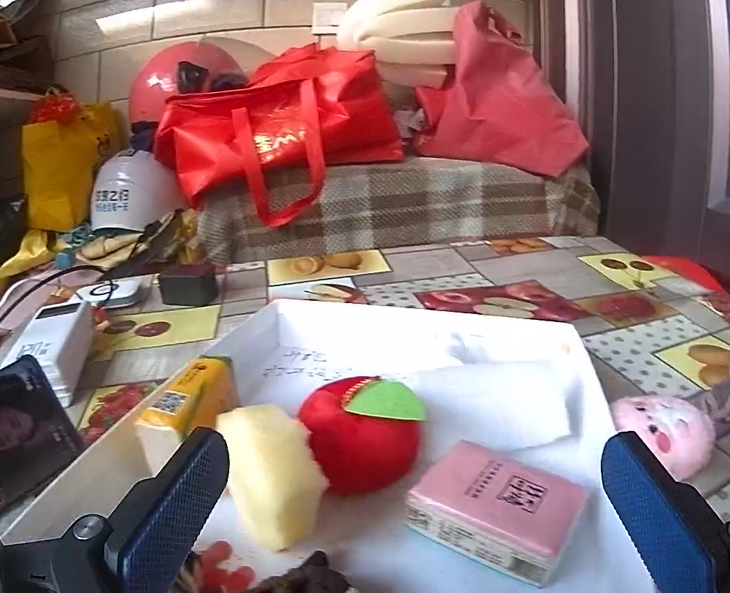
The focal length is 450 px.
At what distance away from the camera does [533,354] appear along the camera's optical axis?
32.1 centimetres

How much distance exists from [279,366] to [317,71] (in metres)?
0.558

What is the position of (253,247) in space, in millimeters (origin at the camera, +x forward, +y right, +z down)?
(746, -189, -84)

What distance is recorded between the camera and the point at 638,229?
821 millimetres

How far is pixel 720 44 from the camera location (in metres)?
0.576

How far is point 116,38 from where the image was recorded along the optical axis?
0.842m

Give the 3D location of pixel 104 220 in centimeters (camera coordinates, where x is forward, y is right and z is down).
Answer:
(75.4, -50.5, -14.7)

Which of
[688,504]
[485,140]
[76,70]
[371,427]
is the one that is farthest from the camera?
[76,70]

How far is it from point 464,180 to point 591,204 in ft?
0.870

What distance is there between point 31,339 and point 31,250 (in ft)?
1.737

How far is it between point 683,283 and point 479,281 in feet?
0.949

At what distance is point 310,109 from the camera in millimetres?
661

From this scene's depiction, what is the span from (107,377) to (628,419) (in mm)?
393

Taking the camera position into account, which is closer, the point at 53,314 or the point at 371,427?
the point at 371,427

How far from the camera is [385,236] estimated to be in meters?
0.771

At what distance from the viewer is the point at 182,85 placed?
0.714 metres

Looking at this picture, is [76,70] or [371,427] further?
[76,70]

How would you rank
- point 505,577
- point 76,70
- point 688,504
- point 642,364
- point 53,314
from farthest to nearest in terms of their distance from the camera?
point 76,70 → point 53,314 → point 642,364 → point 505,577 → point 688,504

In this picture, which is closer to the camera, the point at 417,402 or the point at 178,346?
the point at 417,402

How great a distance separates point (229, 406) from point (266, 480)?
104 mm

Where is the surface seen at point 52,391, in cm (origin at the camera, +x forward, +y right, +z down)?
(22.9, -19.9, 5.6)

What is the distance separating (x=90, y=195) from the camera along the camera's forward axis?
764 millimetres

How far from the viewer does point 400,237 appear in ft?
2.543
